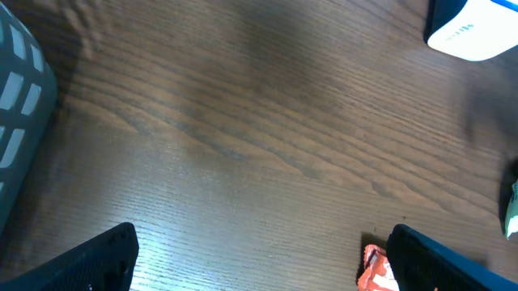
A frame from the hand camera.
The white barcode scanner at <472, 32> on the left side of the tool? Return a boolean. False
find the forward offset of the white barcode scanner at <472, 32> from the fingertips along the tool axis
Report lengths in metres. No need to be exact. 0.23 m.
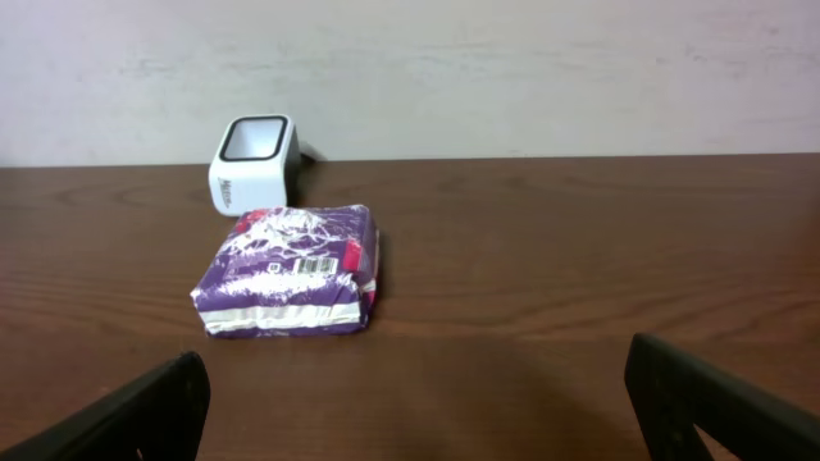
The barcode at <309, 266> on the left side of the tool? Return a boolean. True
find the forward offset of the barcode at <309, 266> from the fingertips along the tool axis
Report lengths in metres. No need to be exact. 0.20 m.
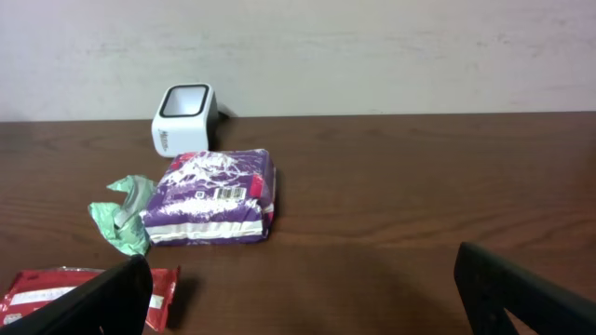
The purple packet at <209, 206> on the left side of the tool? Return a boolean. True
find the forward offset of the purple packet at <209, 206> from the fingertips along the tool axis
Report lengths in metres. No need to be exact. 0.19 m.
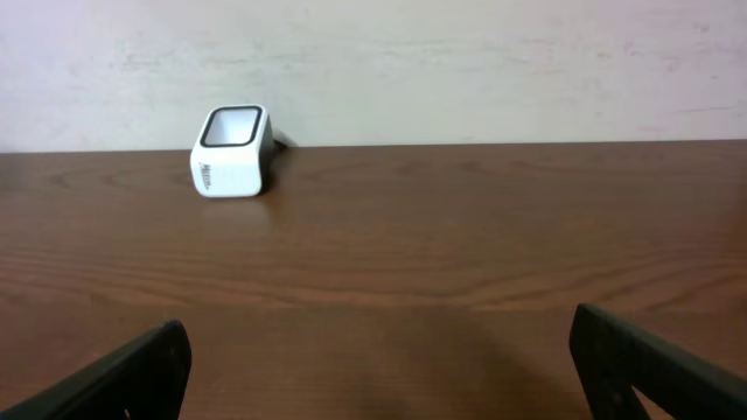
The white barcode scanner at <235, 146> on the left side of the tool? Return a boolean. True
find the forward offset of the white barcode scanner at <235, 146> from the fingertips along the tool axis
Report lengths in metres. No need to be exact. 0.39 m.
